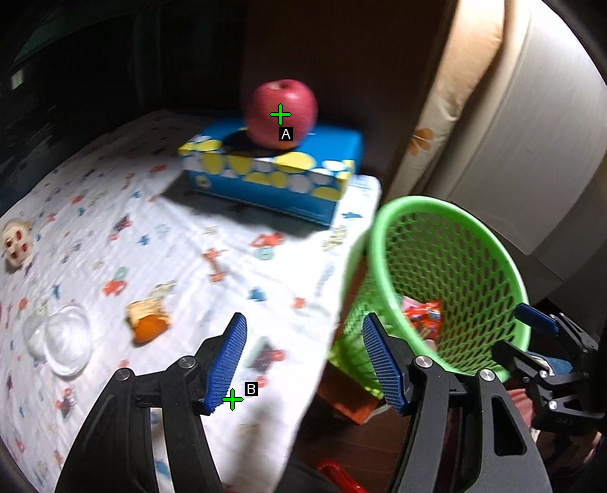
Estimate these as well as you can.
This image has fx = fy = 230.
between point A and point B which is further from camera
point A

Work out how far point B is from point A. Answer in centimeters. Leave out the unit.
27.8

